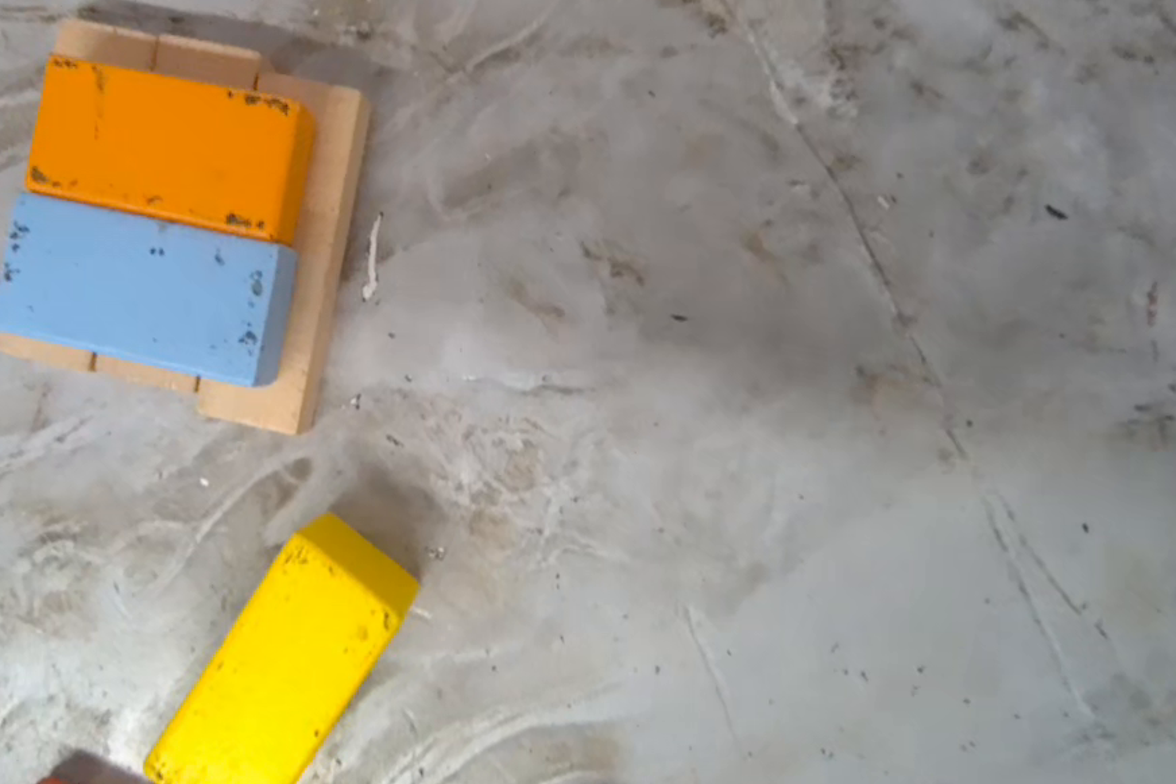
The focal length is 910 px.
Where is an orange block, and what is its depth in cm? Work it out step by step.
Position in the image: (154, 145)
Edge pixels: (38, 120), (304, 175)
Size in the image = √((304 − 38)² + (175 − 120)²) = 272 px
Actual size ≈ 6.0 cm
Distance = focal length × actual size ÷ size in the image = 910 × 6.0 ÷ 272 = 20.1 cm
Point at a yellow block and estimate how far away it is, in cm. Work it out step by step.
Position in the image: (325, 611)
Edge pixels: (222, 642), (337, 717)
Size in the image = √((337 − 222)² + (717 − 642)²) = 137 px
Actual size ≈ 2.8 cm
Distance = focal length × actual size ÷ size in the image = 910 × 2.8 ÷ 137 = 18.6 cm
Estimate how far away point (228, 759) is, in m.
0.190
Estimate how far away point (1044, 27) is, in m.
0.209
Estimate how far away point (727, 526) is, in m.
0.211
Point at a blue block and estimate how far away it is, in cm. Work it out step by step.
Position in the image: (173, 296)
Edge pixels: (4, 261), (285, 320)
Size in the image = √((285 − 4)² + (320 − 261)²) = 287 px
Actual size ≈ 6.3 cm
Distance = focal length × actual size ÷ size in the image = 910 × 6.3 ÷ 287 = 20.0 cm
